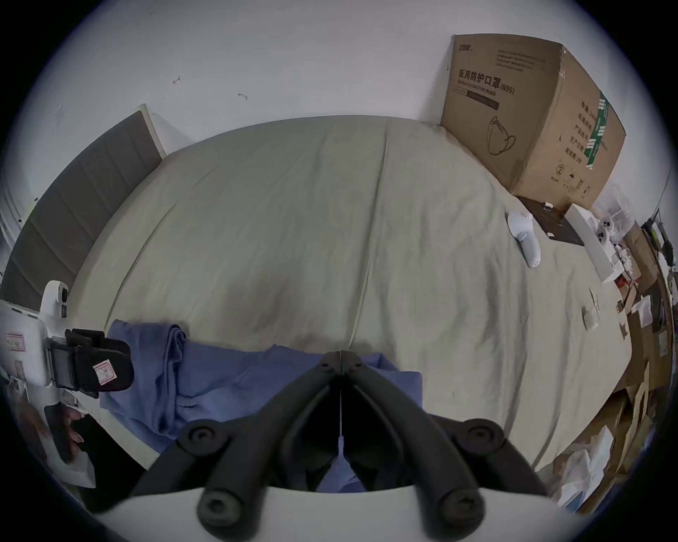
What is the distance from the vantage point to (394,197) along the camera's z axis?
349 millimetres

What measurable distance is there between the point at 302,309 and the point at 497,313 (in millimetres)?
264

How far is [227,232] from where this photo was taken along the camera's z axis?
312mm

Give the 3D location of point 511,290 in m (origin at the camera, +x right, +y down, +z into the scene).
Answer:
(0.269, 0.030, 0.236)

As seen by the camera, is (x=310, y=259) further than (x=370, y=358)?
Yes

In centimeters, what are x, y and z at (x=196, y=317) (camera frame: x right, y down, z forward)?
(-19.7, 6.3, 22.7)

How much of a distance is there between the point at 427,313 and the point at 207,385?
271mm

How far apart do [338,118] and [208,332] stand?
2.871ft

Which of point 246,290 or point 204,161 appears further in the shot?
point 204,161

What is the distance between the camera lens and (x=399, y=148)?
0.482 metres

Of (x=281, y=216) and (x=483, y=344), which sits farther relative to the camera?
(x=281, y=216)

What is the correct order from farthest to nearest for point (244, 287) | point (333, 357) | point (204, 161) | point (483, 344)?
point (204, 161) > point (244, 287) > point (483, 344) > point (333, 357)

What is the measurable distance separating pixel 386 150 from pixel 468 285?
0.419m

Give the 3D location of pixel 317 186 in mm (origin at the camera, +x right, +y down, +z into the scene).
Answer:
(-43, -168, 372)

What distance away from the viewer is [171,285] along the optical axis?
10.06 inches

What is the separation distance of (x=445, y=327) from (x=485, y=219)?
259 mm

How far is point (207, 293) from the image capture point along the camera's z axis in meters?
0.248

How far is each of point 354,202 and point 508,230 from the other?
1.061ft

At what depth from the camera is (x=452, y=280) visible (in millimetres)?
249

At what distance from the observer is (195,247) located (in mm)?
298

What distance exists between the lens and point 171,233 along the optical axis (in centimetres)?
32.6

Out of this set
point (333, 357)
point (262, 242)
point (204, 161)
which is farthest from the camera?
point (204, 161)

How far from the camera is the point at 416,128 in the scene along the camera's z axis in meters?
0.626
